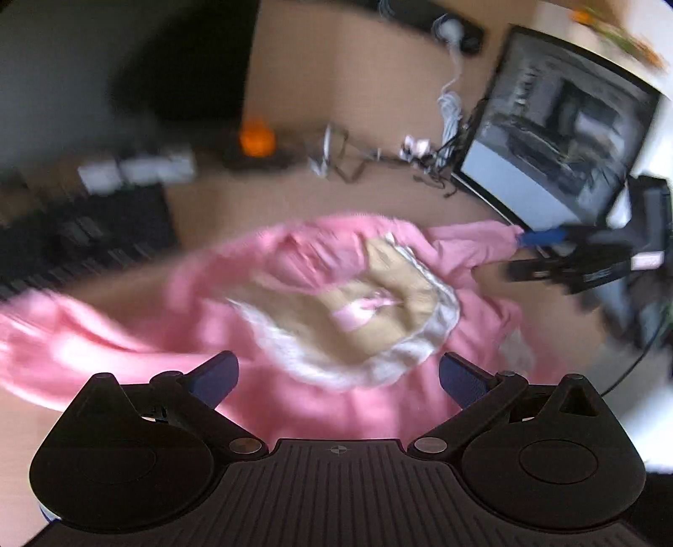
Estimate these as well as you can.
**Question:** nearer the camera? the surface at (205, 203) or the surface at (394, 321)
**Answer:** surface at (394, 321)

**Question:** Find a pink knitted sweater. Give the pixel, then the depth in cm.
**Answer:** (202, 319), 29 cm

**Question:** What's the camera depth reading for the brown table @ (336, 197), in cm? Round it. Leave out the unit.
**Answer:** 53

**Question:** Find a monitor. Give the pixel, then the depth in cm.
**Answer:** (559, 139), 45 cm

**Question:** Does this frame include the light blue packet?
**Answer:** no

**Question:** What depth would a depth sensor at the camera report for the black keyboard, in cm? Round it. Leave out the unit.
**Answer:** 27

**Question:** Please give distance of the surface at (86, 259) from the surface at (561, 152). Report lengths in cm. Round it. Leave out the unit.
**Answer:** 77

